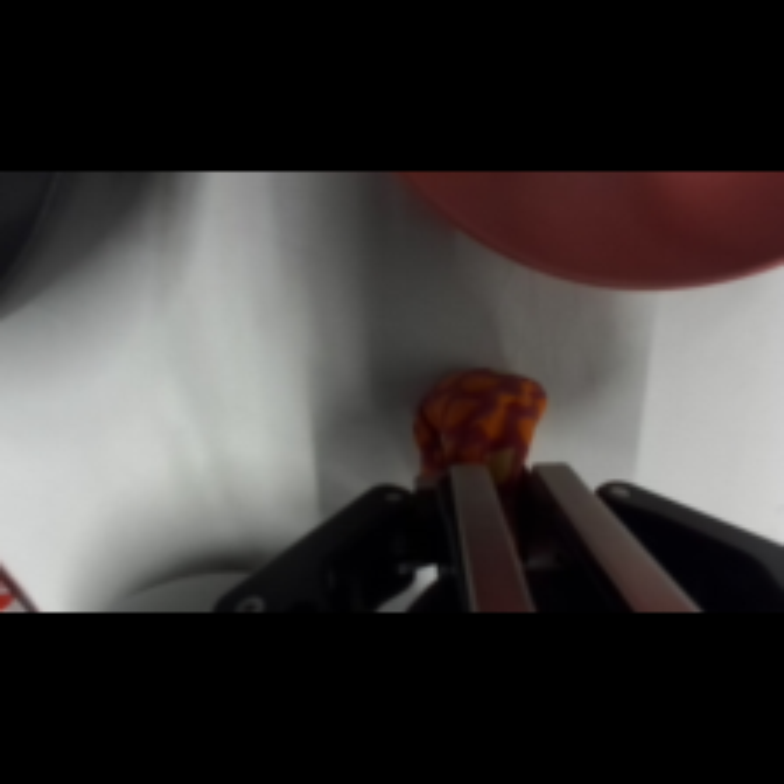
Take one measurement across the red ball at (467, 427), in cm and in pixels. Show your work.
Real size ≈ 4.0 cm
Edges: (414, 427), (533, 427)
Size in pixels = 533 − 414 = 119 px
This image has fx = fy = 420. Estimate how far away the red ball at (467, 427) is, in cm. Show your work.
Distance from the camera = focal length × real size ÷ size in pixels = 420 × 4.0 ÷ 119 = 14.1 cm
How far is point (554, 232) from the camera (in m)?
0.121
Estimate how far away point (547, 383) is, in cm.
16.9
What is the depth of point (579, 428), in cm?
17.5
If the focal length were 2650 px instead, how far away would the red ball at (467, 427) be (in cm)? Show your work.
Distance from the camera = focal length × real size ÷ size in pixels = 2650 × 4.0 ÷ 119 = 89.1 cm
